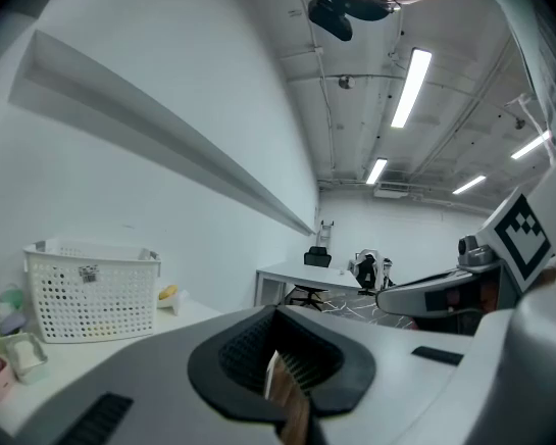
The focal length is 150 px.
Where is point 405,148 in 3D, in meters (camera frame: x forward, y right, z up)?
(2.747, 2.890, 1.709)

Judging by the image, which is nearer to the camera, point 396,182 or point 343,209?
point 396,182

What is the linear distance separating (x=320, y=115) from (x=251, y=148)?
1.970m

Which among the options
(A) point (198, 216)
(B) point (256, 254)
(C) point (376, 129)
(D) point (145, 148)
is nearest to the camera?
(D) point (145, 148)

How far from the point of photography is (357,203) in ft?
15.626

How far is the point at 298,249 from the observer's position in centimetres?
325.6

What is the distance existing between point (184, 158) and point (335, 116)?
8.908 feet

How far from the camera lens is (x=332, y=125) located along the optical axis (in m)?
2.548

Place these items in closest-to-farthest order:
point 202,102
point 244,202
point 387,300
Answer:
point 387,300, point 202,102, point 244,202

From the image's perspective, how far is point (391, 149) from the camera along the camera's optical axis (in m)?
2.933

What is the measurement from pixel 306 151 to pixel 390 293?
2.991m

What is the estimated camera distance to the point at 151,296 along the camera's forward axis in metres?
0.297

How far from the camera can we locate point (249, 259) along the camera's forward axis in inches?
53.16

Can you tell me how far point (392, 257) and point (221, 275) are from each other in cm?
500.9

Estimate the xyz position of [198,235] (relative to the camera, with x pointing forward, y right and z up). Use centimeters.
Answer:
(80.3, -44.8, -6.9)

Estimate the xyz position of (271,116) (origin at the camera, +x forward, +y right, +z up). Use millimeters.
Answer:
(1240, -50, 954)

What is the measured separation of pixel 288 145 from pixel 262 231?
1047 millimetres

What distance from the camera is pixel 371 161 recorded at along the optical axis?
347.9cm

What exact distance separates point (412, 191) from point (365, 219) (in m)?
1.712

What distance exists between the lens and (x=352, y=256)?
4.479 metres

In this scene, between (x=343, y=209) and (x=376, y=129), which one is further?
(x=343, y=209)

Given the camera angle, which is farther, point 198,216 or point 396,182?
point 396,182

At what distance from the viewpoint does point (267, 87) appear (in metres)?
1.112
